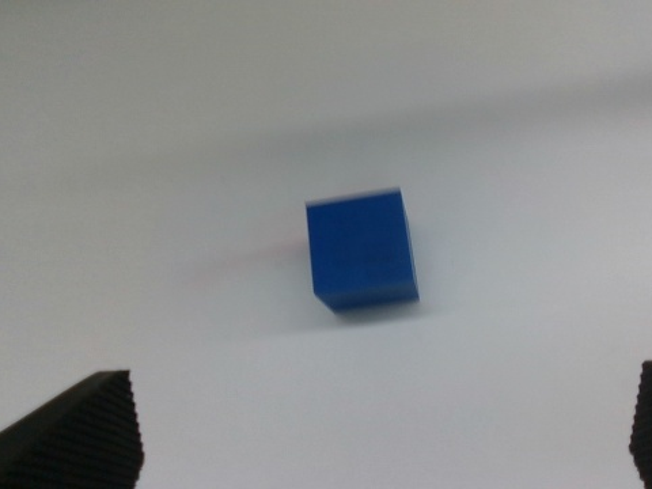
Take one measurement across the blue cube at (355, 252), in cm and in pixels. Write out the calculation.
Real size ≈ 5.1 cm
Edge pixels: (311, 260), (410, 244)
Size in the image = √((410 - 311)² + (260 - 244)²) = 100 px
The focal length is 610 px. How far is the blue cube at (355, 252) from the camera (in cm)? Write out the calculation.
Distance = focal length × real size / size in the image = 610 × 5.1 / 100 = 31.1 cm
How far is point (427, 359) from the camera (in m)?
0.34
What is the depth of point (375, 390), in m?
0.34
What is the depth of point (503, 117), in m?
0.37
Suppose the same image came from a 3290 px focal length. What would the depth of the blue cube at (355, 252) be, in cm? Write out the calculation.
Distance = focal length × real size / size in the image = 3290 × 5.1 / 100 = 167.8 cm
